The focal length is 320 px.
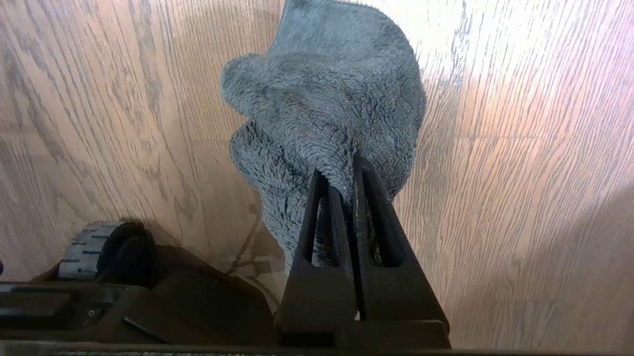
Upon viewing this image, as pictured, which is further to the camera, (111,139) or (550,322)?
(550,322)

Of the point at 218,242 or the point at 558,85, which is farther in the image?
the point at 218,242

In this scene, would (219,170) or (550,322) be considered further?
(550,322)

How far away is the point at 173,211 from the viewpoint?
0.526m

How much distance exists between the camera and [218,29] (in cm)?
41.1

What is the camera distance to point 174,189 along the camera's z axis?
20.05 inches

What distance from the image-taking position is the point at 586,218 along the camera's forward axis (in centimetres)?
52.2

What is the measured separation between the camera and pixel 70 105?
45.7 centimetres

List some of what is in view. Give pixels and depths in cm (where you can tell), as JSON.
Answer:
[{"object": "cloth", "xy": [327, 94]}, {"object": "wooden floor", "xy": [520, 173], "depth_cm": 49.3}]

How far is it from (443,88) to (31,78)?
57.1 centimetres

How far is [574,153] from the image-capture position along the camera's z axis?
478mm

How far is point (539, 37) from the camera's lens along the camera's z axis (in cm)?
41.2

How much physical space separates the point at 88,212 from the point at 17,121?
16.4 centimetres

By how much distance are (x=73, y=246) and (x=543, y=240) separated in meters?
0.733

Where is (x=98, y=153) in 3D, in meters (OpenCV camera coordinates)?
(-0.334, -0.045, 0.487)

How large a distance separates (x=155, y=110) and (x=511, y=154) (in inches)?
20.78

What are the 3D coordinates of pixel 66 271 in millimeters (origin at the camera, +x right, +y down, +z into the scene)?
(-344, 121, 438)

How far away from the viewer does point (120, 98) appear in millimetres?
450
